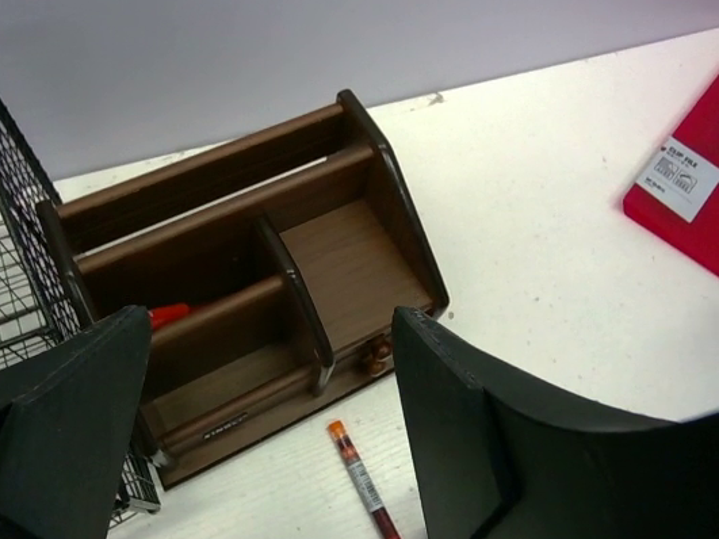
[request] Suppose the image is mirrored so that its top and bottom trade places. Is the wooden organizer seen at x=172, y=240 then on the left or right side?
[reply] left
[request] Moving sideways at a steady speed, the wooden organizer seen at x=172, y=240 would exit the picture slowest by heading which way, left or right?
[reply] right
